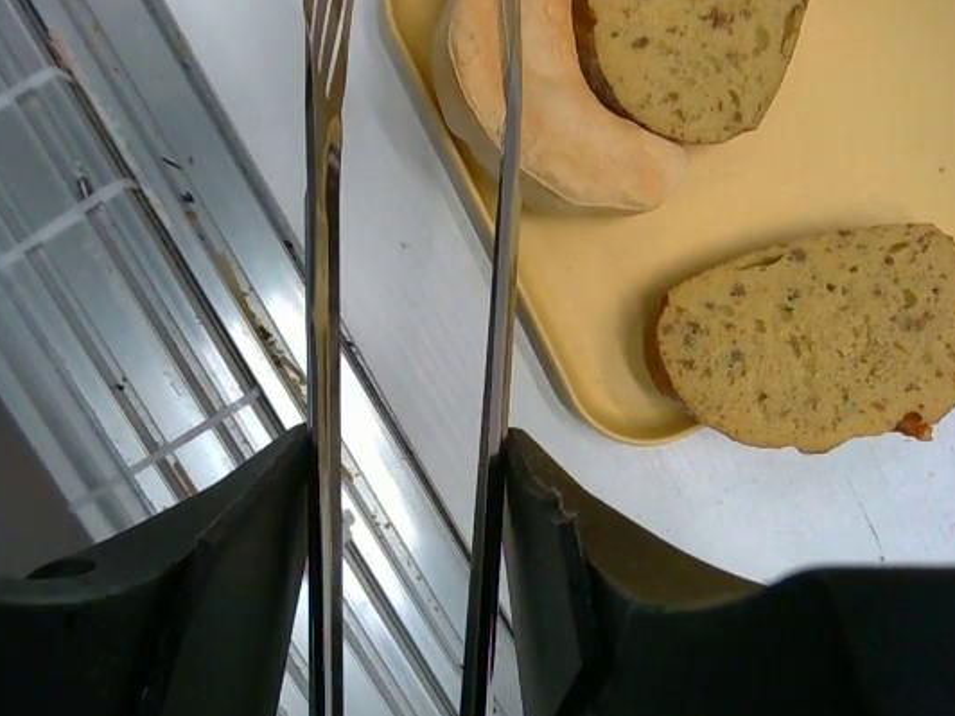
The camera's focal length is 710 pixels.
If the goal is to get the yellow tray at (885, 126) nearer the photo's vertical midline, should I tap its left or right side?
right

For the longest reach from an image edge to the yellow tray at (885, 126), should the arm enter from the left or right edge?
left

